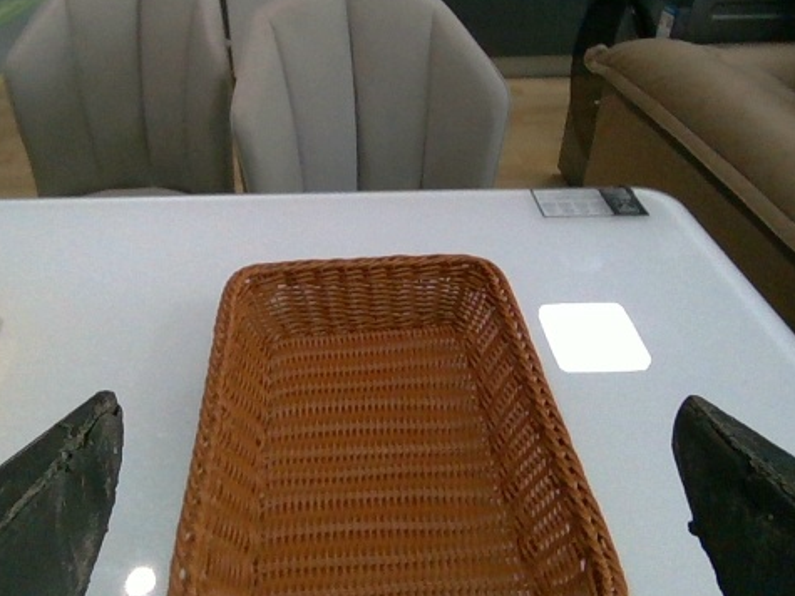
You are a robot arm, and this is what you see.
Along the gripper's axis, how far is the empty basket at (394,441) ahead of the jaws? 29.9 centimeters
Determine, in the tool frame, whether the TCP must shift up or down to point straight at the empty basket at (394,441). down
